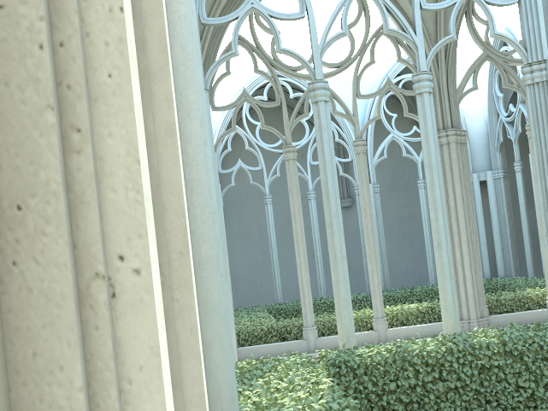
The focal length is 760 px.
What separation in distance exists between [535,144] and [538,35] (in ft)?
4.37

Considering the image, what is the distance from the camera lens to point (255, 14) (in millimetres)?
13900

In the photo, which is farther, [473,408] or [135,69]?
[473,408]

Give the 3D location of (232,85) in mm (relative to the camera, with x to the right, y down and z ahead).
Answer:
(-1269, -3753, 24225)

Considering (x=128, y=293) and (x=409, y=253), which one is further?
(x=409, y=253)

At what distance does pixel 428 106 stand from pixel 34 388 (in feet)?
29.6

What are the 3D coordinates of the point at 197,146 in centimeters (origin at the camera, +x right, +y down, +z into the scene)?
(-41, -32, 424)

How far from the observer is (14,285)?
408mm

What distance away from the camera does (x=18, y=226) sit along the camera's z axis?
0.41 metres

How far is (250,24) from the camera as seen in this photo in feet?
45.4

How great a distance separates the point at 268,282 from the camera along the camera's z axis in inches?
1026

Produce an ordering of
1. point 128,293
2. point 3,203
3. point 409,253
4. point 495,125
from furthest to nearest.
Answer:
point 409,253, point 495,125, point 128,293, point 3,203

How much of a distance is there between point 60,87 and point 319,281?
21.7m

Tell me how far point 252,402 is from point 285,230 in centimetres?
2049

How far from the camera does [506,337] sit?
786 cm

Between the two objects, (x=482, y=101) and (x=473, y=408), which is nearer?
(x=473, y=408)

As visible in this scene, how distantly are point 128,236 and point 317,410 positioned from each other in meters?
4.86

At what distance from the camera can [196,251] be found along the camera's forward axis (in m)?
4.16

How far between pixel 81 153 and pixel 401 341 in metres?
8.29

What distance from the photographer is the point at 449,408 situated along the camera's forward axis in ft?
25.9

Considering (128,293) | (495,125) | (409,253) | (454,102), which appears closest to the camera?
(128,293)

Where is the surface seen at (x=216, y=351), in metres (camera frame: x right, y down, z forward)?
(-0.31, 0.80, 4.13)

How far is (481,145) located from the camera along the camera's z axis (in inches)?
895
